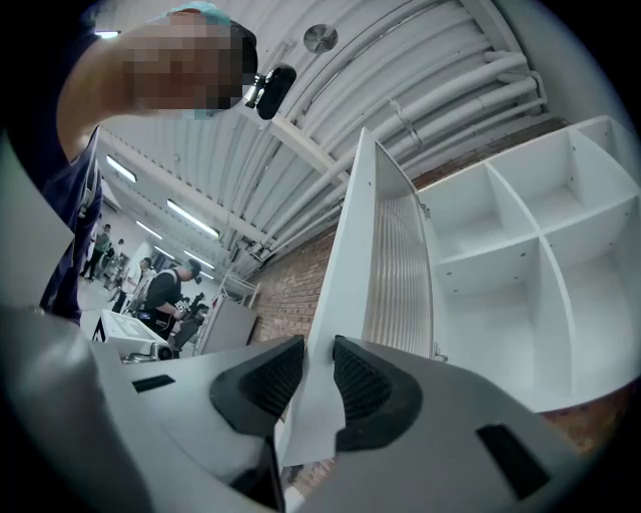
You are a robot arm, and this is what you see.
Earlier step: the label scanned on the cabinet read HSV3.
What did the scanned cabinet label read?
HSV3
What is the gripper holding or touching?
The gripper's jaws are at the edge of a white cabinet door with a ribbed panel.
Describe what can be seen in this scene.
A gripper is in front of a piece of furniture with open compartments and a hinged panel, in a large room with exposed pipes and brick on the wall. A person with a blurred face is close by on the left, and other people are working further back under long ceiling lights.
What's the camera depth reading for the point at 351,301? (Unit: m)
Along the camera's viewing axis, the point at 351,301 is 0.13 m out.
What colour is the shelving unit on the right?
The shelving unit is white.
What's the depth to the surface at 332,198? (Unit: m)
From where the picture was taken, the surface at 332,198 is about 1.31 m away.
